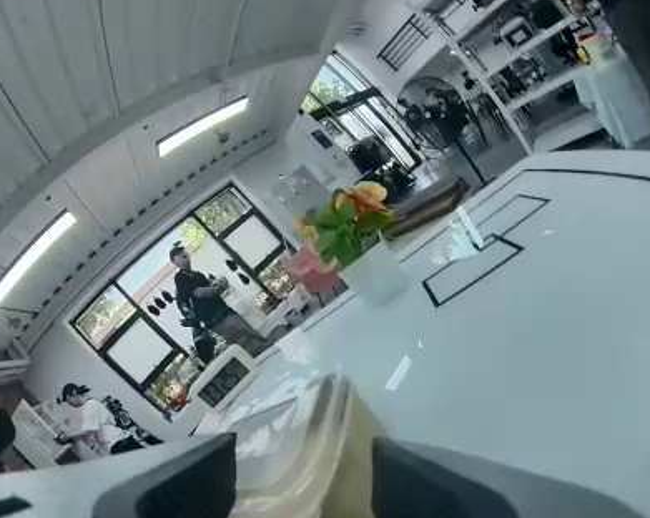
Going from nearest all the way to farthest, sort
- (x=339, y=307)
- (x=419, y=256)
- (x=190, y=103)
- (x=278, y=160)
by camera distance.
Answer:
(x=419, y=256)
(x=339, y=307)
(x=190, y=103)
(x=278, y=160)

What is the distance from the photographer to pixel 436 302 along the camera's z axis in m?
0.224

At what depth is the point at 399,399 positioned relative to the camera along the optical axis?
15.5 centimetres

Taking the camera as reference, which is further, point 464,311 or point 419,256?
point 419,256

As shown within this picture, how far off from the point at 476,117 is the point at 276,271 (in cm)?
345.3

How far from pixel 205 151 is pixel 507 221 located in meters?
3.984

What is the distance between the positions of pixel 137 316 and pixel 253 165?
9.572 feet

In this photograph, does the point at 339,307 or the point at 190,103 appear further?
the point at 190,103

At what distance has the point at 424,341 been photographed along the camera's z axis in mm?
191

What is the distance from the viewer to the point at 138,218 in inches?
122.98

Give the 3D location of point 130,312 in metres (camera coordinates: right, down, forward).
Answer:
(-2.721, 0.636, 2.900)

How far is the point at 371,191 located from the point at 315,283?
291.2 cm

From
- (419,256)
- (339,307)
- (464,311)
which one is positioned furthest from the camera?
(339,307)

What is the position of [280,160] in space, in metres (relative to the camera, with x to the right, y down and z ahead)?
(-0.728, -1.676, 4.199)

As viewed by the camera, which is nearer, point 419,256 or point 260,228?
point 419,256

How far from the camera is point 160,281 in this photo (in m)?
3.142

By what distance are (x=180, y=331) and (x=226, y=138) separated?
2.648 m

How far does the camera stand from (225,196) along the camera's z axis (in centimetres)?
380.8

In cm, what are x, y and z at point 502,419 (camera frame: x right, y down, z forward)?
(9.0, 7.3, 9.3)

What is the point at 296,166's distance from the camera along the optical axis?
13.982 feet

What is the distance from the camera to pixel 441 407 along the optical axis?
0.126 meters

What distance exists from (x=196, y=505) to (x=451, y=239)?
1.137 feet

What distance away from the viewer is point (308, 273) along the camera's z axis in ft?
10.094
